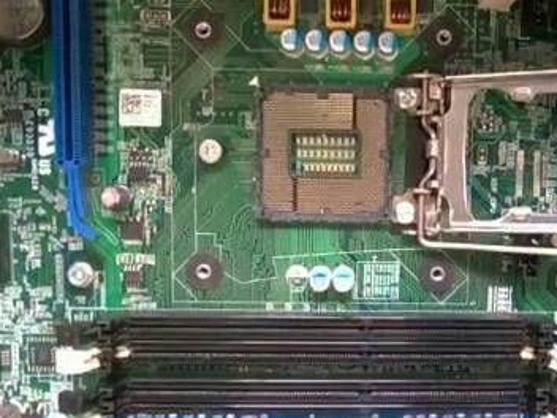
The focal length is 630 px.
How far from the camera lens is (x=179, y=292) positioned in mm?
203

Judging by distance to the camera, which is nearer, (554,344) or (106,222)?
(554,344)

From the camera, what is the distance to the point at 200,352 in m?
0.198

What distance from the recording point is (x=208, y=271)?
203 millimetres

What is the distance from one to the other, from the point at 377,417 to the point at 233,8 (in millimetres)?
135

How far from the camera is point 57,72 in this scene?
0.644 feet

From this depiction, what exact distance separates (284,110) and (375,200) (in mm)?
40

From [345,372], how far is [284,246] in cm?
4.5

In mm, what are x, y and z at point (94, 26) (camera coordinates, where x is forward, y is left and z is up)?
(204, 56, 56)

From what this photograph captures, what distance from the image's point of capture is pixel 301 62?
0.199 meters

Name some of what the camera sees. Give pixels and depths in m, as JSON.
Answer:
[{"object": "motherboard", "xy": [212, 205], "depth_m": 0.202}]

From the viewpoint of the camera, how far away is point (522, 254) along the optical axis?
0.194 m

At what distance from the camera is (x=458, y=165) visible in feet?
0.623

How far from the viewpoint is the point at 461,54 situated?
0.195 meters

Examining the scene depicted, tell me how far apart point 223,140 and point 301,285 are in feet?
0.170

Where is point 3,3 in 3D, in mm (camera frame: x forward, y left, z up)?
(201, 81, 60)

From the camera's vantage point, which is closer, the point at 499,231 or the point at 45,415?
the point at 499,231
